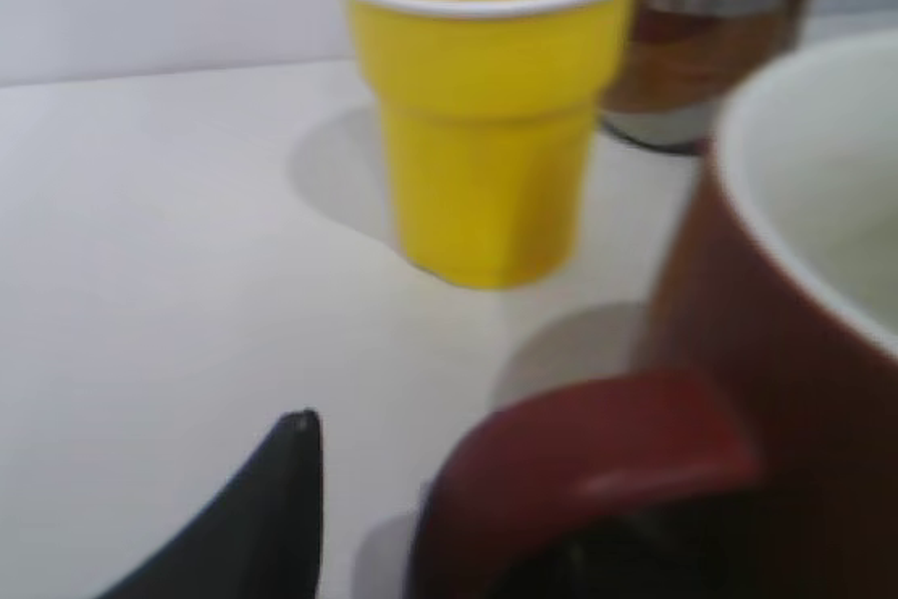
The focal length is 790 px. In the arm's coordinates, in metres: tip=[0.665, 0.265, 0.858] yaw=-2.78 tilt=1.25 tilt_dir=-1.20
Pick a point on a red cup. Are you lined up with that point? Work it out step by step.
Red cup: pixel (785, 381)
Spot straight below the gripper: (401, 578)
Error right in the picture ≈ 0.039 m
Error up in the picture ≈ -0.020 m, after correcting for the viewing angle (in raw pixels, the point is above the landing spot)
Picture right, in the arm's axes = (cos(yaw), sin(yaw)) = (cos(-2.78), sin(-2.78)) = (-0.935, -0.354)
Picture up, in the arm's axes = (-sin(yaw), cos(yaw)) = (0.354, -0.935)
Move = error right × picture right + error up × picture up = 0.039 × (-0.935, -0.354) + (-0.020) × (0.354, -0.935) = (-0.044, 0.005) m
Target = tip + move = (0.665, 0.265) + (-0.044, 0.005) = (0.621, 0.270) m
Length of the move = √((-0.044)² + 0.005²) = 0.044 m
Lined up (within 0.02 m)? 0.044 ≥ 0.02, so no
